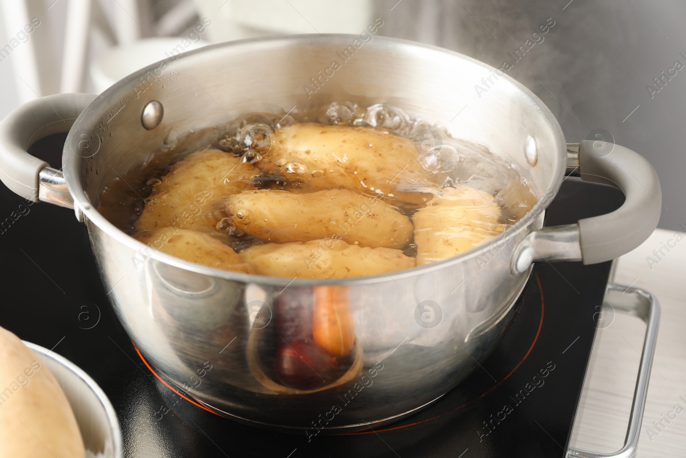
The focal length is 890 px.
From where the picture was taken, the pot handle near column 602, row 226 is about 15.6 inches away.
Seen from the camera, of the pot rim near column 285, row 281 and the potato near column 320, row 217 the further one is the potato.
